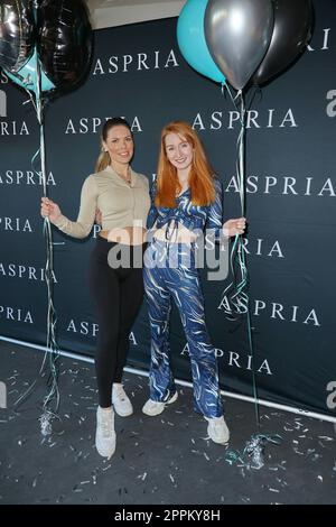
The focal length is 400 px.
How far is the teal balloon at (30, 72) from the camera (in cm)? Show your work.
Endpoints: (33, 49), (54, 89)
Physical span ≈ 19.9 cm
Apparent span = √((54 - 33)² + (89 - 49)²) = 45 px
Distance from the camera = focal length × physical span / apparent span = 400 × 19.9 / 45 = 176.9 cm
